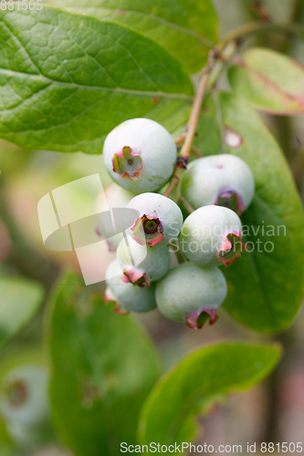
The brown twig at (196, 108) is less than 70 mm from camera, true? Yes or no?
No.

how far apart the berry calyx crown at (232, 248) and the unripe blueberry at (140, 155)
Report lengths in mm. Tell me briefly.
Close to 21 mm.

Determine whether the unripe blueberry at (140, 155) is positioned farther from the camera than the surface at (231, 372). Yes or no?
No.

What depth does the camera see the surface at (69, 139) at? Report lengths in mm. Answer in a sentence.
Its depth is about 118 mm.

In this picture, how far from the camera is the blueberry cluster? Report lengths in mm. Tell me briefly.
Estimated at 96 mm.

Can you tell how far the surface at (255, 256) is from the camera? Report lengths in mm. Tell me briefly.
Estimated at 126 mm.

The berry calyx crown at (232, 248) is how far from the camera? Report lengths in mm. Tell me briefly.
Roughly 102 mm from the viewpoint.

